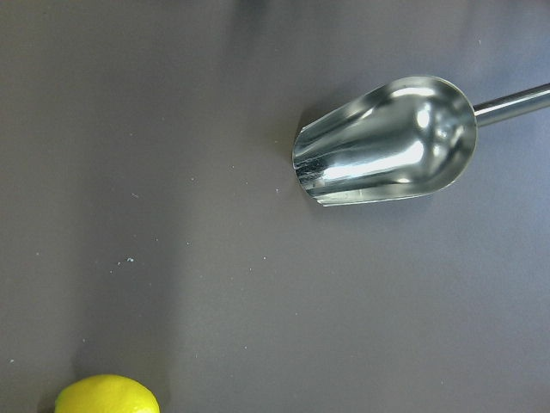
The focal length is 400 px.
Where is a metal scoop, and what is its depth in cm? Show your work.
Position in the image: (400, 142)
Edge pixels: (402, 78), (446, 186)
Size in pixels = sqrt((446 - 402)**2 + (186 - 78)**2) = 117 px
Actual size ~ 9.6 cm
Depth = focal length * actual size / size in pixels = 400 * 9.6 / 117 = 32.8 cm
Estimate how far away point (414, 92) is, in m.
0.323
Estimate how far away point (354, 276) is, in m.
0.371
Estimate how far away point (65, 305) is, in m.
0.353
